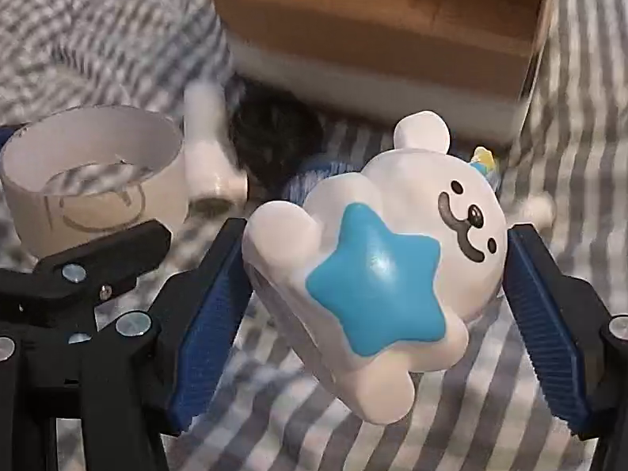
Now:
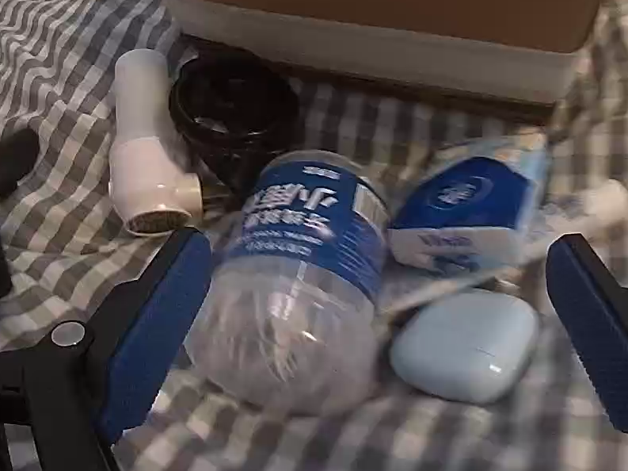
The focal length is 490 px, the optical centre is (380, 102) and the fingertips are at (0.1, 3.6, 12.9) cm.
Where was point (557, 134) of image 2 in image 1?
[509, 167]
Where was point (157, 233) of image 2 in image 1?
[212, 213]
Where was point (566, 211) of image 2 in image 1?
[508, 217]
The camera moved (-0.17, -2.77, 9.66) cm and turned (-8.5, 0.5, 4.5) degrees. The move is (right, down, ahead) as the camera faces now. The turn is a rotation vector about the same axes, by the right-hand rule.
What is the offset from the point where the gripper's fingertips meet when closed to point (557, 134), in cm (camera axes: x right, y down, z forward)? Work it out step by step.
Match in image 1: (509, 167)
Lens distortion: small
Corrected for the turn = (509, 167) rotated by (8.5, -0.5, -4.5) degrees = (505, 84)
Disparity in x = 505 − 557 = -52 px
Pixels from centre = 505 − 380 = 125 px
Depth = (focal length × move right − pixels from centre × move ahead) ÷ disparity = (490 × (-0.17) − 125 × 9.66) ÷ (-52) = (-83.3 − 1207.5) ÷ (-52) = -1290.8 ÷ (-52) = 24.8 cm
Right of the camera ≈ 9.4 cm
Down from the camera ≈ 1.7 cm
From the fingertips = (right, down, depth) − fingertips = (9.4, 1.7, 24.8) − (0.1, 3.6, 12.9) = (9.3, -1.9, 11.9) cm
Between the fingers? no
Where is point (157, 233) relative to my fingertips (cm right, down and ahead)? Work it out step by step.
Match in image 1: (212, 213)
Lens distortion: large, but it mostly cancels out here
Corrected for the turn = (212, 213) rotated by (8.5, -0.5, -4.5) degrees = (218, 151)
Disparity in y = 151 − 233 = -82 px
Pixels from centre = 151 − 102 = 49 px
Depth = (focal length × move down − pixels from centre × move ahead) ÷ disparity = (490 × (-2.77) − 49 × 9.66) ÷ (-82) = (-1357.3 − 473.34) ÷ (-82) = -1830.64 ÷ (-82) = 22.3 cm
Right of the camera ≈ -11.3 cm
Down from the camera ≈ 6.6 cm
From the fingertips = (right, down, depth) − fingertips = (-11.3, 6.6, 22.3) − (0.1, 3.6, 12.9) = (-11.4, 3.0, 9.4) cm
Between the fingers? no
